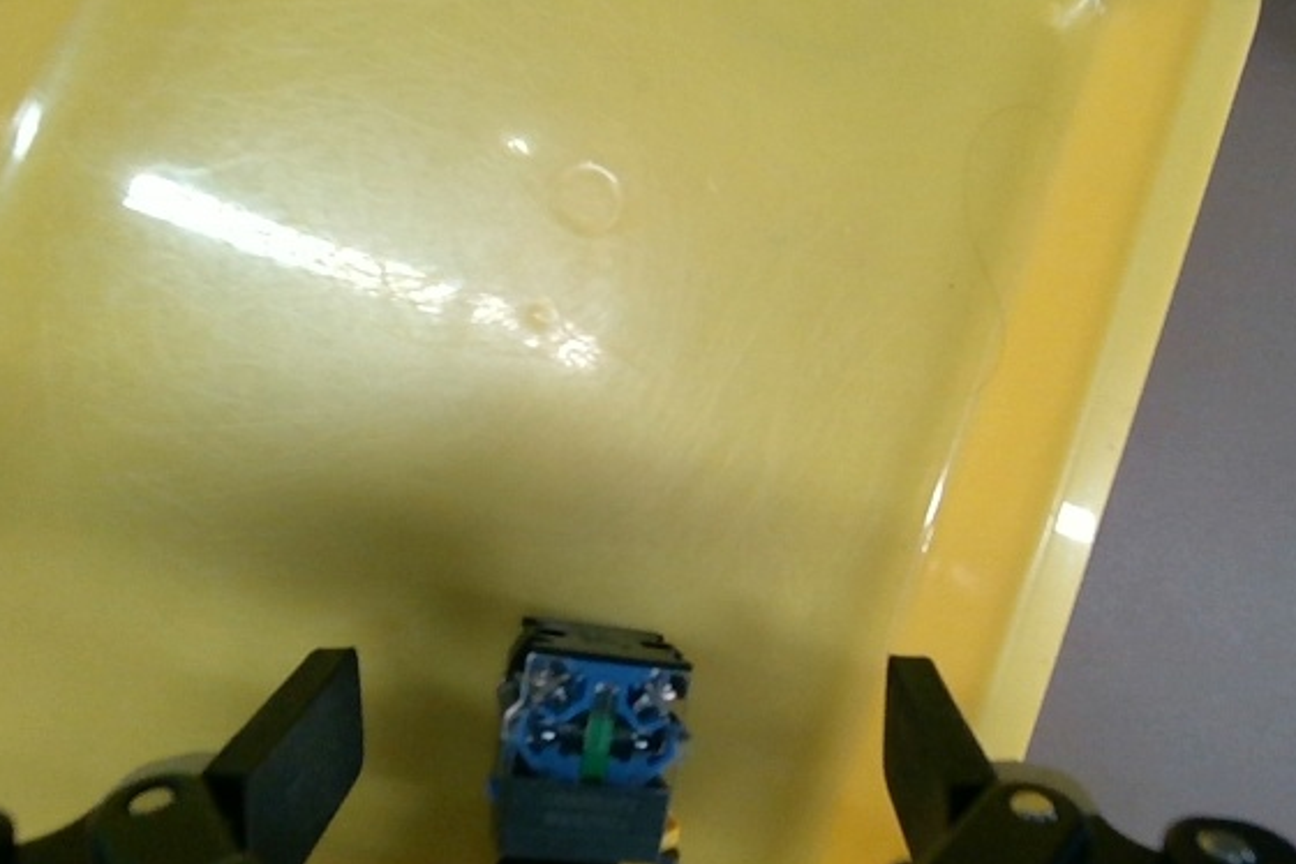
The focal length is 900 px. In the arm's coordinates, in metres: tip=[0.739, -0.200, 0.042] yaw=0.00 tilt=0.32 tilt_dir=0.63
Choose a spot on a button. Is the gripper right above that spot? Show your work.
Button: at (594, 735)
Spot straight below the gripper: (618, 660)
Offset right in the picture ≈ -0.005 m
Offset up in the picture ≈ -0.015 m
Picture right, in the arm's axes = (cos(yaw), sin(yaw)) = (cos(0.00), sin(0.00)) = (1.000, 0.000)
Picture up, in the arm's axes = (-sin(yaw), cos(yaw)) = (0.000, 1.000)
Move = offset right * picture right + offset up * picture up = -0.005 * (1.000, 0.000) + (-0.015) * (0.000, 1.000) = (-0.005, -0.015) m
Goal = tip + move = (0.739, -0.200) + (-0.005, -0.015) = (0.734, -0.215) m
Distance to move = sqrt((-0.005)^2 + (-0.015)^2) = 0.016 m
Lined up (within 0.02 m)? 0.016 < 0.02, so yes
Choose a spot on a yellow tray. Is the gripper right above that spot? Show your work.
Yellow tray: at (636, 139)
Spot straight below the gripper: (618, 660)
Offset right in the picture ≈ 0.010 m
Offset up in the picture ≈ 0.111 m
Picture right, in the arm's axes = (cos(yaw), sin(yaw)) = (cos(0.00), sin(0.00)) = (1.000, 0.000)
Picture up, in the arm's axes = (-sin(yaw), cos(yaw)) = (0.000, 1.000)
Move = offset right * picture right + offset up * picture up = 0.010 * (1.000, 0.000) + 0.111 * (0.000, 1.000) = (0.010, 0.111) m
Goal = tip + move = (0.739, -0.200) + (0.010, 0.111) = (0.749, -0.089) m
Distance to move = sqrt(0.010^2 + 0.111^2) = 0.111 m
Lined up (within 0.02 m)? 0.111 >= 0.02, so no
